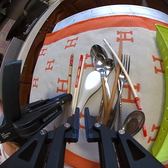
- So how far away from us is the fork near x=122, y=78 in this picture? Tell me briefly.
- 14.2 centimetres, roughly.
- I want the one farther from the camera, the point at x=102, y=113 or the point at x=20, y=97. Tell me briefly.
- Farther: the point at x=20, y=97
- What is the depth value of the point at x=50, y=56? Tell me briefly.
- Roughly 27.6 centimetres from the viewpoint.
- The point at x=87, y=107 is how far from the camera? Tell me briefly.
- Approximately 11.6 centimetres.
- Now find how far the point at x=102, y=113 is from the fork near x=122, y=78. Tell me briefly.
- Around 8.1 centimetres.
